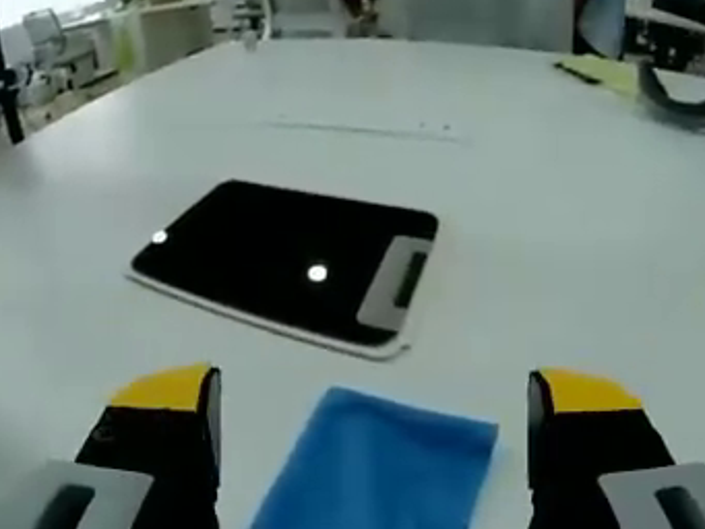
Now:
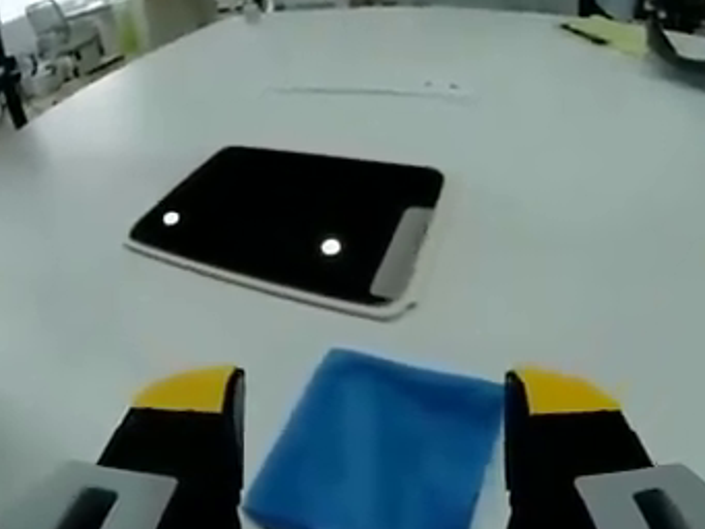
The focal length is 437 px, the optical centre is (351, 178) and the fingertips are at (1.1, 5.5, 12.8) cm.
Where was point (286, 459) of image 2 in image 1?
[288, 491]
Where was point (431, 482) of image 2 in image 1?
[425, 512]
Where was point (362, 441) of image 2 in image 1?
[360, 474]
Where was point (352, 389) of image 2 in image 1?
[350, 426]
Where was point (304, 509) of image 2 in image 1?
out of view
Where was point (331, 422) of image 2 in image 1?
[331, 457]
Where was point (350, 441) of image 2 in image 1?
[349, 474]
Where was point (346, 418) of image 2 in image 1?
[344, 453]
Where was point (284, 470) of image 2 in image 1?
[286, 500]
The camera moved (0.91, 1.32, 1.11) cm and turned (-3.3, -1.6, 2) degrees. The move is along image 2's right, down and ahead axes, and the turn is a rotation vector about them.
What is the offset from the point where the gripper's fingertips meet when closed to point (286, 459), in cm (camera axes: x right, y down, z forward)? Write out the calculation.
In image 1: (288, 491)
Lens distortion: large, but it has little effect on this depth
Without the rotation = (288, 491) rotated by (3.3, 1.6, -2) degrees = (313, 455)
Parallax in x = 313 - 286 = 27 px
Pixels from centre = 313 - 351 = -38 px
Depth = (focal length * move right - pixels from centre * move ahead) / parallax = (437 * 0.91 - (-38) * 1.11) / 27 = (397.67 - (-42.18)) / 27 = 439.85 / 27 = 16.3 cm
Right of the camera ≈ -2.9 cm
Down from the camera ≈ 12.5 cm
From the fingertips = (right, down, depth) - fingertips = (-2.9, 12.5, 16.3) - (1.1, 5.5, 12.8) = (-4.0, 7.0, 3.5) cm
Between the fingers? no
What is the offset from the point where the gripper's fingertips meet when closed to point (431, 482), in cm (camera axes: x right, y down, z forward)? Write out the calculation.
In image 1: (425, 512)
Lens distortion: too large to triangulate
Depth by eye ≈ 14.6 cm
Right of the camera ≈ 3.3 cm
Down from the camera ≈ 12.5 cm
From the fingertips = (right, down, depth) - fingertips = (3.3, 12.5, 14.6) - (1.1, 5.5, 12.8) = (2.2, 7.0, 1.8) cm
Between the fingers? no
